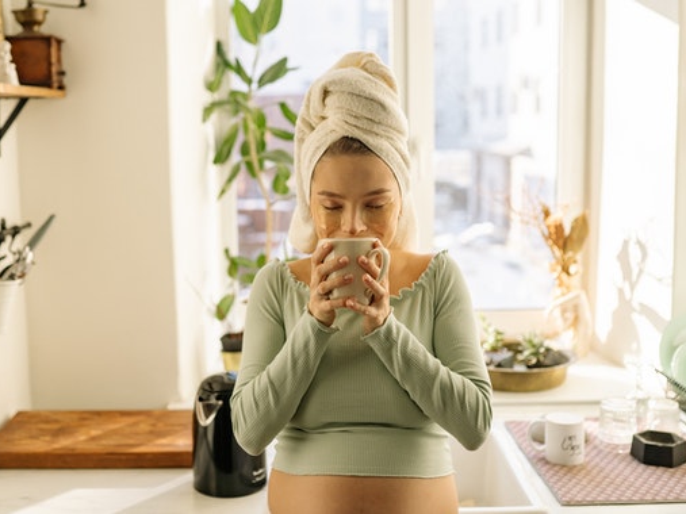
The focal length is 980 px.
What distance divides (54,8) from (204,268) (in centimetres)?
75

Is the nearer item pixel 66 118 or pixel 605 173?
pixel 66 118

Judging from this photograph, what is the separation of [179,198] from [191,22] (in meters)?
0.46

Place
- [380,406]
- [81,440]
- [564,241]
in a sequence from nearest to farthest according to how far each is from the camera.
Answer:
[380,406], [81,440], [564,241]

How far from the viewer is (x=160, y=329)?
231 centimetres

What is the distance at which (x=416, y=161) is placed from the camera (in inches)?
109

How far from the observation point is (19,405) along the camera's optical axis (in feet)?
7.42

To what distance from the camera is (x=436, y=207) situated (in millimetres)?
2829

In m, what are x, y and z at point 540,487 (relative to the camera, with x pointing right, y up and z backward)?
(0.37, -0.43, -1.87)

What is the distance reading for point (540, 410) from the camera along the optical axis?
91.4 inches

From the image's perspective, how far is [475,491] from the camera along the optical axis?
2.17m

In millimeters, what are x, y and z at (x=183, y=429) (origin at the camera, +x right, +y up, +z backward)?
(-347, -375, -2132)

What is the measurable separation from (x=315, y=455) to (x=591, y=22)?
5.99 ft

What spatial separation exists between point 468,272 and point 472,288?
0.16 ft

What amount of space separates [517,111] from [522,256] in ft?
1.36

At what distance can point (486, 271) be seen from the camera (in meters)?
2.86

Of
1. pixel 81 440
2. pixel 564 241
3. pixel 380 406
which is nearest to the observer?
pixel 380 406

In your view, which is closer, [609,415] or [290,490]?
[290,490]

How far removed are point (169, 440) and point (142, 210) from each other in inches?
21.4

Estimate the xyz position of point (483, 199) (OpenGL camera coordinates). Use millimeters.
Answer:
(403, 165, -2836)

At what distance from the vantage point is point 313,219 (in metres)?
1.42

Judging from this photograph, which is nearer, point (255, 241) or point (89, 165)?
point (89, 165)

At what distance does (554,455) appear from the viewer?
1953 mm
